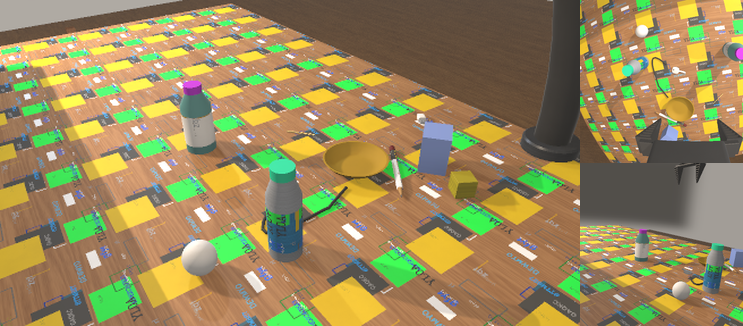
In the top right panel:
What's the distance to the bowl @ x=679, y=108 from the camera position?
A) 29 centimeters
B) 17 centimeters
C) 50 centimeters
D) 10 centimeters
C)

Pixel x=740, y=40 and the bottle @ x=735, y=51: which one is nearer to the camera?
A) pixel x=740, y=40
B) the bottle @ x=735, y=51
B)

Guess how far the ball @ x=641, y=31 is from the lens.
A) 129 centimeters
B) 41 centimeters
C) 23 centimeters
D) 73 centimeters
B)

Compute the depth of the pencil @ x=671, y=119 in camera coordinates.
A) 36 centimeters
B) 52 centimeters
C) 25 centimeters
B)

